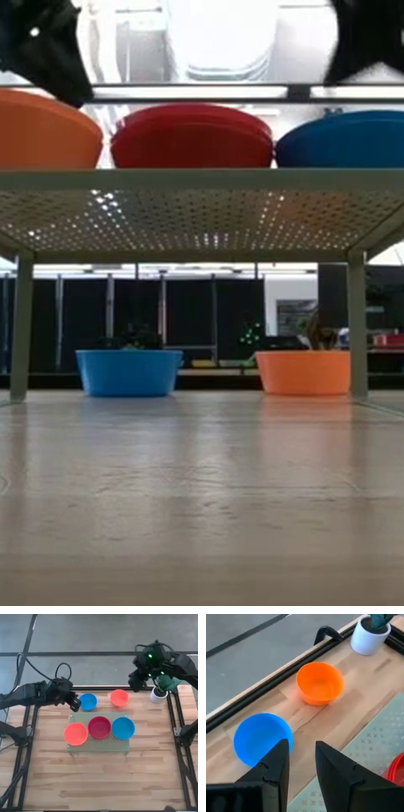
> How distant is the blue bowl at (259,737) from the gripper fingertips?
about 12.3 inches
